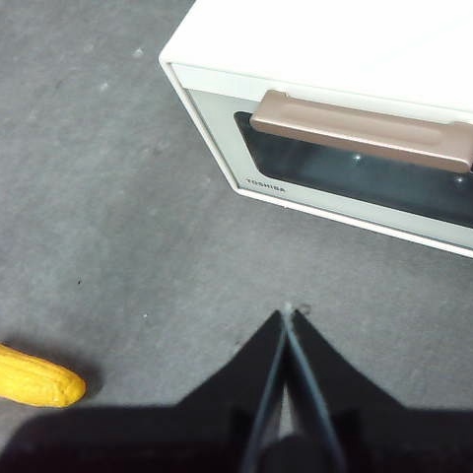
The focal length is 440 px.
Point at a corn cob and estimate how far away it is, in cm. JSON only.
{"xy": [19, 373], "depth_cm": 39.1}
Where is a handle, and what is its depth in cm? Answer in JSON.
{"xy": [364, 130], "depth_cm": 25.3}
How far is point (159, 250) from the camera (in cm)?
47.0
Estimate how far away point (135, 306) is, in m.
0.45
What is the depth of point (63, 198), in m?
0.53
